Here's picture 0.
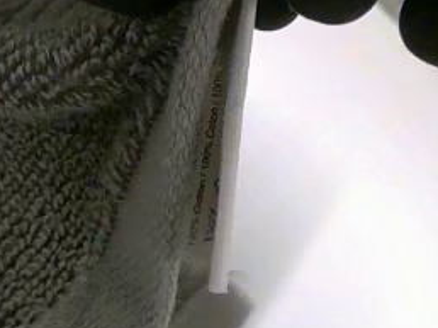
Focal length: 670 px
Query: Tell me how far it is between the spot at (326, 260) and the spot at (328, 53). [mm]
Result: 187 millimeters
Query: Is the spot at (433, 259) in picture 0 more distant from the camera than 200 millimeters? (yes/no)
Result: yes
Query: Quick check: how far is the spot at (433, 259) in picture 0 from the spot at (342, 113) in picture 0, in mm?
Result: 102 millimeters
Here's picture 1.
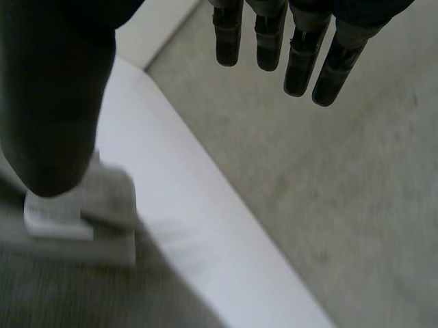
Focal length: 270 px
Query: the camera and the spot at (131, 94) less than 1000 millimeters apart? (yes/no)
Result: yes
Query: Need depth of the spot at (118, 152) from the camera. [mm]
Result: 440 millimeters
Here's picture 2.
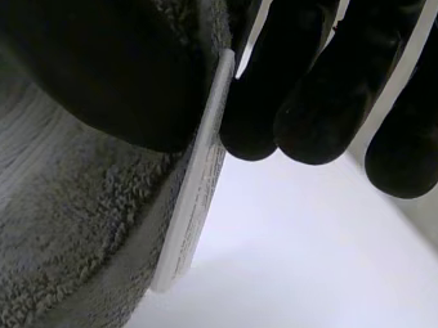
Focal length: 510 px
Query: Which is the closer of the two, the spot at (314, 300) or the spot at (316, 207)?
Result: the spot at (314, 300)
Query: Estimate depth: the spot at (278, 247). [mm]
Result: 451 millimeters
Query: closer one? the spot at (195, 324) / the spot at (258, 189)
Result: the spot at (195, 324)
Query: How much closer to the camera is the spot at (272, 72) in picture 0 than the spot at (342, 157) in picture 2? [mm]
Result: 255 millimeters
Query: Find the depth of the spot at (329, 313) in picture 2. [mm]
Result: 423 millimeters
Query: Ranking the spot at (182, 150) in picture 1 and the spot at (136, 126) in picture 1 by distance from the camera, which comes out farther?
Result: the spot at (182, 150) in picture 1
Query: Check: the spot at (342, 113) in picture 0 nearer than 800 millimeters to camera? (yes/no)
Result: yes
